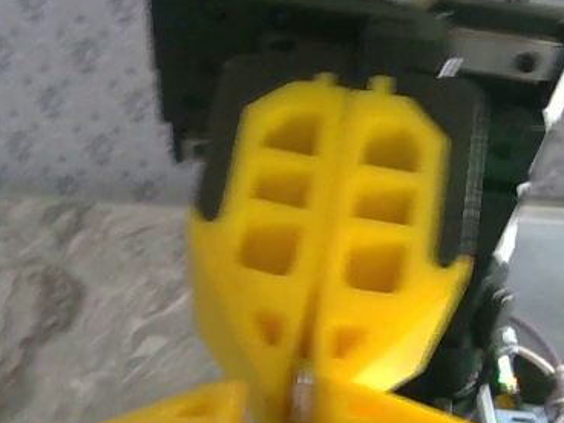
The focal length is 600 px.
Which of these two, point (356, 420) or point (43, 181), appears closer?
point (356, 420)

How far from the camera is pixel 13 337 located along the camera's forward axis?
0.550 metres

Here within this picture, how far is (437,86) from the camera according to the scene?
122 millimetres

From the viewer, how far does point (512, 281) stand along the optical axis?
625mm

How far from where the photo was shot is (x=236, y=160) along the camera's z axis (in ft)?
0.374

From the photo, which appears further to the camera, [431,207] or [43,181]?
[43,181]

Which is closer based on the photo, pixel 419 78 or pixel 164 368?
pixel 419 78

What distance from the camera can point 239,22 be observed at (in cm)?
13.6

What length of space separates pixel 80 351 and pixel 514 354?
1.261 ft

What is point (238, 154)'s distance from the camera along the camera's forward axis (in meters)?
0.114

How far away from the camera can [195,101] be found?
0.157m

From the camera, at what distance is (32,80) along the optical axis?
2.504ft

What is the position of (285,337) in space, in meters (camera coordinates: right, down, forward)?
(0.001, 0.021, 0.101)

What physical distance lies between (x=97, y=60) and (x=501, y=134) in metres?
0.674

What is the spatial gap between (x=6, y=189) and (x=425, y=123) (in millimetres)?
854

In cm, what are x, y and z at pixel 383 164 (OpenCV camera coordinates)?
(2.1, -1.0, 12.3)

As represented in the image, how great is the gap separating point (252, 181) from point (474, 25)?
7.0 cm
